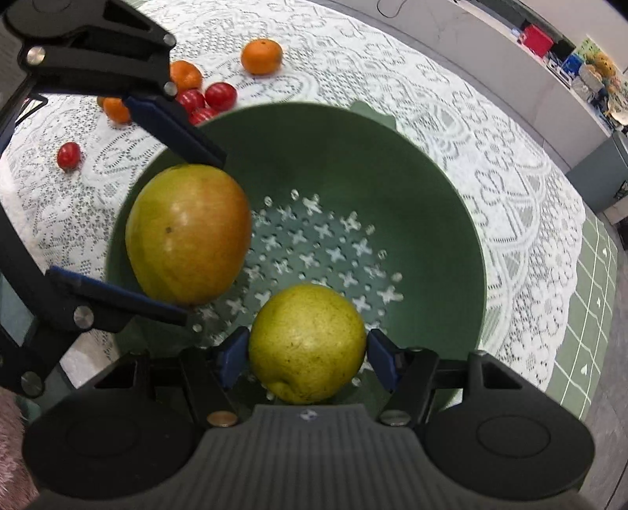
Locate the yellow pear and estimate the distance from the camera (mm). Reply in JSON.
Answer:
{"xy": [307, 342], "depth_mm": 118}

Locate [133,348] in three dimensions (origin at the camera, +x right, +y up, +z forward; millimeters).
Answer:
(-83, -40, 117)

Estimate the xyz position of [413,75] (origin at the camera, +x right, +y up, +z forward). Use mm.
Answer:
(138, 250, 313)

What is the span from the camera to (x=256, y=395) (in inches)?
6.42

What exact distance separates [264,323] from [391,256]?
118mm

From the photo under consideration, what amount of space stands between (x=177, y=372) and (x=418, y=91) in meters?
0.375

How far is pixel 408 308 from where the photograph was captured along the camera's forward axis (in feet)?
0.623

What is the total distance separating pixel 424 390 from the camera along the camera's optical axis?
0.069 m

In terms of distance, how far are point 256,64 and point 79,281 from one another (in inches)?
11.30

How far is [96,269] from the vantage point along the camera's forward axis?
19.2cm

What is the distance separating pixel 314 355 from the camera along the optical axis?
0.382 feet

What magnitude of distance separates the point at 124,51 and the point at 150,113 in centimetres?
3.4

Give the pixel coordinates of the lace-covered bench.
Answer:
[491,130]

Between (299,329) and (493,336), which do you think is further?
(493,336)

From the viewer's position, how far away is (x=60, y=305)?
60mm

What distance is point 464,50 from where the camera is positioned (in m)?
0.942

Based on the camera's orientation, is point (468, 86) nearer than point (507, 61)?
Yes

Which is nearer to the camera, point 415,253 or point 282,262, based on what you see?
point 415,253

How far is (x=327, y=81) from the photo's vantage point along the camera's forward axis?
0.932 ft

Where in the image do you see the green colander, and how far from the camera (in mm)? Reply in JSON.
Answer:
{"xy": [432, 204], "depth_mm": 164}
